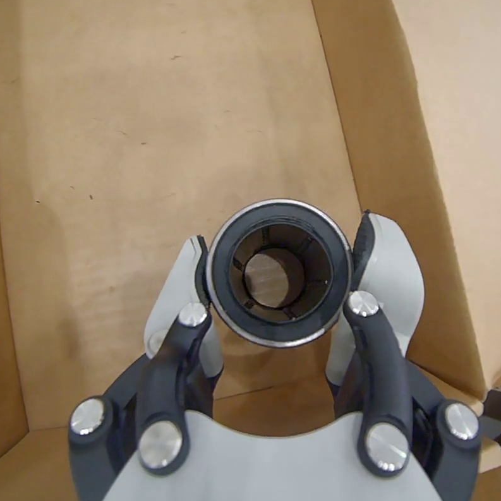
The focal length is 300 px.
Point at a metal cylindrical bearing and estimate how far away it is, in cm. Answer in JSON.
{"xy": [278, 324], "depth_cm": 10.1}
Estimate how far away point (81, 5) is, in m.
0.176
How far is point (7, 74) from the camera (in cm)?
16.6
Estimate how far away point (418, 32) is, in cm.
13.1
